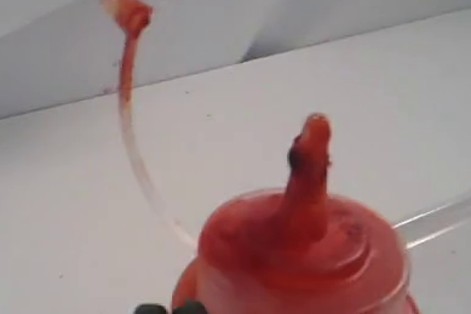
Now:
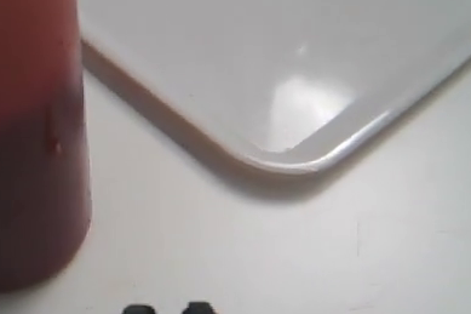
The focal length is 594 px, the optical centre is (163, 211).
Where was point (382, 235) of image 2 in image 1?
out of view
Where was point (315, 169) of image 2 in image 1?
out of view
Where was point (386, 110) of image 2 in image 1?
out of view
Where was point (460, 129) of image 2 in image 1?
out of view
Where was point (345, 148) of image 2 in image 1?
out of view
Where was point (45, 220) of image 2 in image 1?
out of view
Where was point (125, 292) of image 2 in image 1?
out of view
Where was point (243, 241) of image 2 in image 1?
out of view
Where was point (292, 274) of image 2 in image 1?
out of view
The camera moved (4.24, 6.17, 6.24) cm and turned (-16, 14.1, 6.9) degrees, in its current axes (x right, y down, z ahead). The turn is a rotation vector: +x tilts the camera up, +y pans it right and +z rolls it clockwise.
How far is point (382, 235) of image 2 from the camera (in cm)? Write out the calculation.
In image 1: out of view, so can't triangulate
Depth by eye ≈ 22.5 cm
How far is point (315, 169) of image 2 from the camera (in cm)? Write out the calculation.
In image 1: out of view, so can't triangulate
Depth by eye ≈ 24.2 cm
